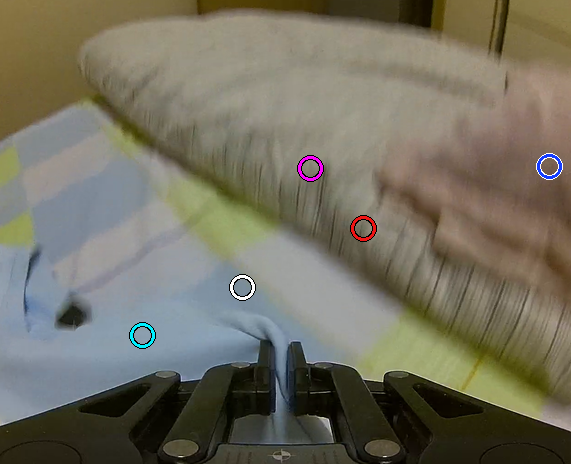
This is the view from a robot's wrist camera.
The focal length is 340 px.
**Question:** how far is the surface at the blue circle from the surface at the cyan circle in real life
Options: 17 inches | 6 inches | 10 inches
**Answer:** 10 inches

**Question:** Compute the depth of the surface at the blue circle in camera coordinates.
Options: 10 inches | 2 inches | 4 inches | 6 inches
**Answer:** 6 inches

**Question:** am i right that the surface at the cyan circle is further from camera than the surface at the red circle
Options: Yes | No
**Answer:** No

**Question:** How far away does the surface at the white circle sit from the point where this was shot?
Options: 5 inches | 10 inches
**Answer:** 10 inches

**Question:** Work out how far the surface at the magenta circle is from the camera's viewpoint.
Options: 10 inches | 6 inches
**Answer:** 10 inches

